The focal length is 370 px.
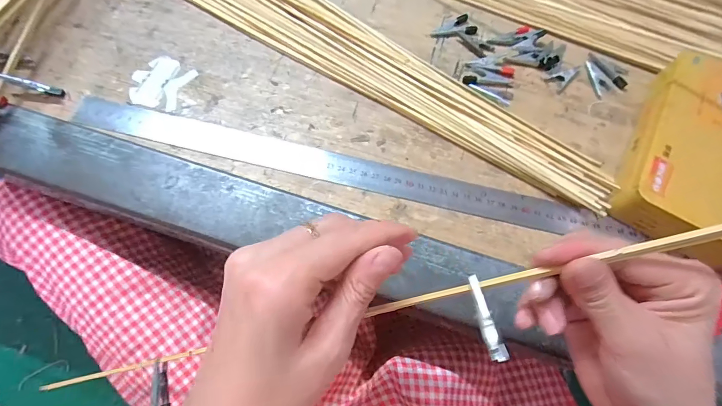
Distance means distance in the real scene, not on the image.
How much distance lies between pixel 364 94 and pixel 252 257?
23.1cm

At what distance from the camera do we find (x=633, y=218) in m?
0.300

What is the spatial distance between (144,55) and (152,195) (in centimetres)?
15.4

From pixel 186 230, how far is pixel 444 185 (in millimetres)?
216

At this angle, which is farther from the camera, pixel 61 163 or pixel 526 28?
pixel 526 28

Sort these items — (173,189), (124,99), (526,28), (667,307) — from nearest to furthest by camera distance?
(667,307) < (173,189) < (124,99) < (526,28)

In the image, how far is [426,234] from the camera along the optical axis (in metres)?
0.304

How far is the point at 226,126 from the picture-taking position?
333mm

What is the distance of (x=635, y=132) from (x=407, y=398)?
0.316m

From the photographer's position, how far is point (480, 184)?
324 millimetres

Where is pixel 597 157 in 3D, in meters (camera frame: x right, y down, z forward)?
(0.216, -0.042, 0.339)

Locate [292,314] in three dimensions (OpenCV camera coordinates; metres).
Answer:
(-0.028, 0.045, 0.151)

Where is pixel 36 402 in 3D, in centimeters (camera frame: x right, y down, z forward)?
(-71.2, 43.8, 81.3)

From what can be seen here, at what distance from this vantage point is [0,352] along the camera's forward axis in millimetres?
872

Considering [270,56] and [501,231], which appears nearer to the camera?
[501,231]

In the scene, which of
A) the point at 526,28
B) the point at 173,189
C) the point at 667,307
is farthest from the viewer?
the point at 526,28

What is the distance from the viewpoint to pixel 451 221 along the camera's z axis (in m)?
0.309

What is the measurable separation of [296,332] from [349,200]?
167 millimetres

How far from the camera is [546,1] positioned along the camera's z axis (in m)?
0.407

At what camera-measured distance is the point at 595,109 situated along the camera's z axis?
35.7 cm

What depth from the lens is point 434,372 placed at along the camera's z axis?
328 mm

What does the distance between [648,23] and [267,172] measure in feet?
1.431

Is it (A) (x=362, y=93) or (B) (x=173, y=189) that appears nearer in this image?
(B) (x=173, y=189)
